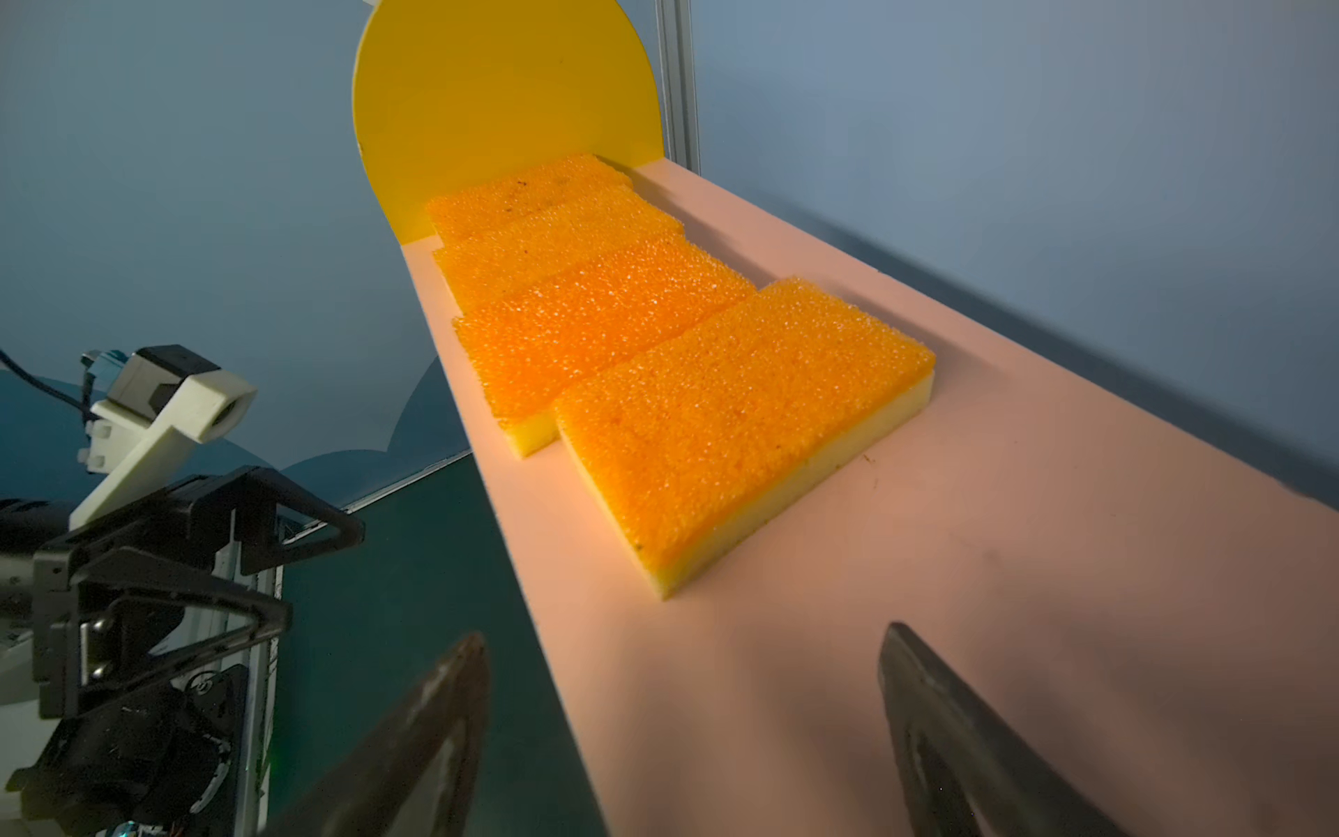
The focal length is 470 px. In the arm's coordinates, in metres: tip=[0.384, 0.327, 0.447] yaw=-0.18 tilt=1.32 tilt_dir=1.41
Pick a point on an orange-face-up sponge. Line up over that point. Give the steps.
Orange-face-up sponge: pixel (722, 423)
Spot straight below the gripper: (678, 704)
Offset right in the picture: about 0.016 m
Offset up in the picture: about 0.067 m
Picture right, in the arm's axes = (cos(yaw), sin(yaw)) = (cos(-0.18), sin(-0.18)) = (0.984, -0.179)
Picture up, in the arm's axes = (-sin(yaw), cos(yaw)) = (0.179, 0.984)
Move = offset right * picture right + offset up * picture up = 0.016 * (0.984, -0.179) + 0.067 * (0.179, 0.984) = (0.028, 0.063) m
Goal = tip + move = (0.384, 0.327) + (0.028, 0.063) = (0.412, 0.390) m
Length of the move = sqrt(0.028^2 + 0.063^2) = 0.069 m
Lined up already (within 0.02 m)? 0.069 >= 0.02, so no
